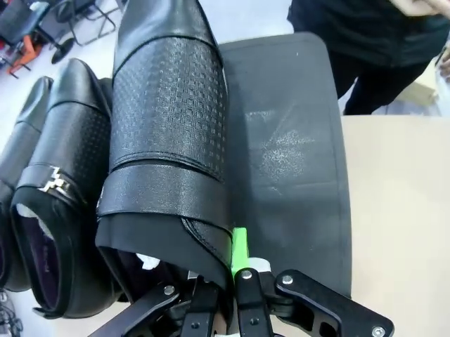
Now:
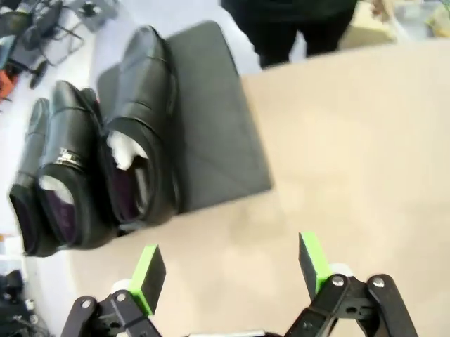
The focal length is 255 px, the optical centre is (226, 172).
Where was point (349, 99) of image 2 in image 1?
[438, 176]
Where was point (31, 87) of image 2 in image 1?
[53, 61]
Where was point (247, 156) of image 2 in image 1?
[330, 241]
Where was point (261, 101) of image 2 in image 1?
hidden
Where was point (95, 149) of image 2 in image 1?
[103, 175]
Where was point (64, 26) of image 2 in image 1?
[100, 7]
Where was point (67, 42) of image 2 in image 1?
[99, 24]
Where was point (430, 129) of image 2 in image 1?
out of view
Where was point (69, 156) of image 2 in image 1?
[61, 181]
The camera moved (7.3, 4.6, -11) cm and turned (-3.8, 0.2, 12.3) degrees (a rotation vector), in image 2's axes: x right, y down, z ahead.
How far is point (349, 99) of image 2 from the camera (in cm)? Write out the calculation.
In image 1: (438, 176)
Lens distortion: too large to triangulate
Depth by eye: about 35.6 cm
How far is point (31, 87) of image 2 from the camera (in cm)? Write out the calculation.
In image 1: (53, 61)
Lens distortion: too large to triangulate
Depth by eye: about 216.1 cm
